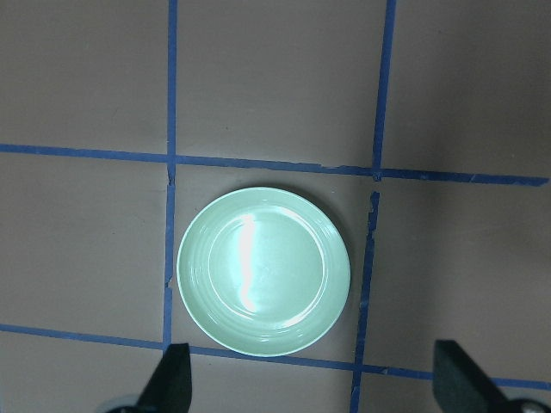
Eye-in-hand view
Query: How far ahead along the tool axis is the green plate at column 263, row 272 from the TCP in millimeters?
Result: 318mm
Query: Which side would I find the green plate on relative to my fingers, left or right?
Result: Left
